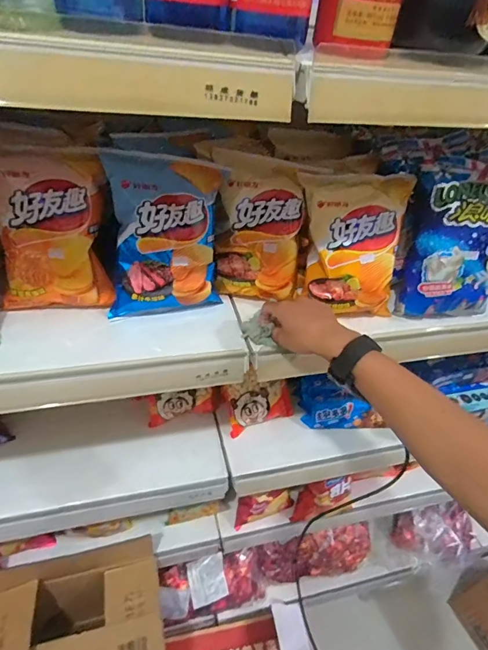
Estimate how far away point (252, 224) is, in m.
0.586
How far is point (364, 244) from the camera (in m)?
0.566
